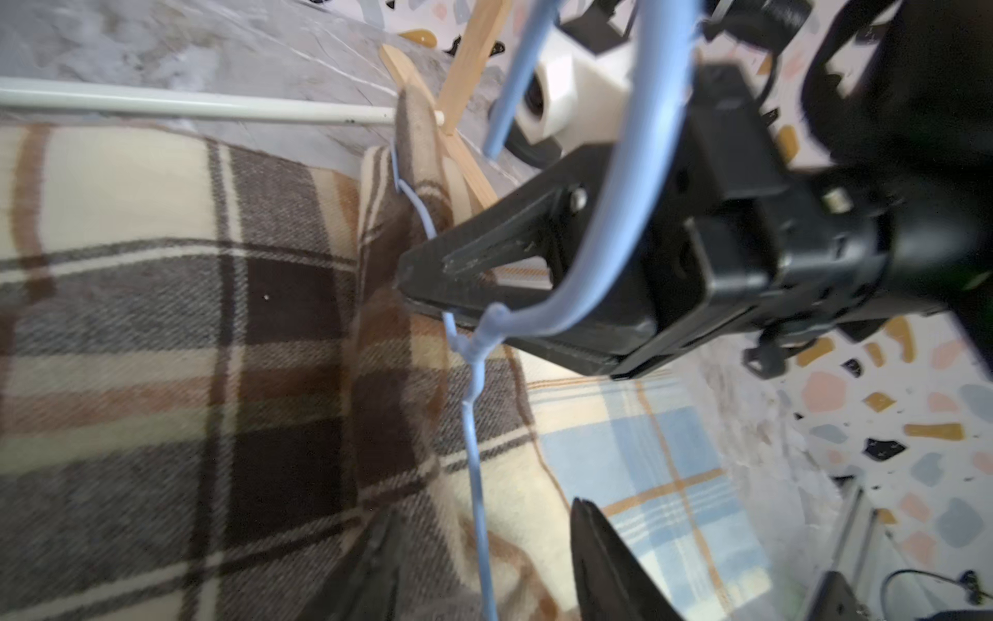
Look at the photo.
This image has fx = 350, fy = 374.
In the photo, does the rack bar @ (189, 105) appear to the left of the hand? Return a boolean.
true

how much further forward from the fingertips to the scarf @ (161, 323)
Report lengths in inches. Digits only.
2.7

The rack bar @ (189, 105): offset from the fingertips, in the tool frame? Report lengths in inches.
7.8 to the left / 4.1 up / 8.0 forward

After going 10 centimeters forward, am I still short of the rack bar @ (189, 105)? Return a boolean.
true

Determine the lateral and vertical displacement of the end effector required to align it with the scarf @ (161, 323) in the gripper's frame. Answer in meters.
0.139 to the left / 0.022 up

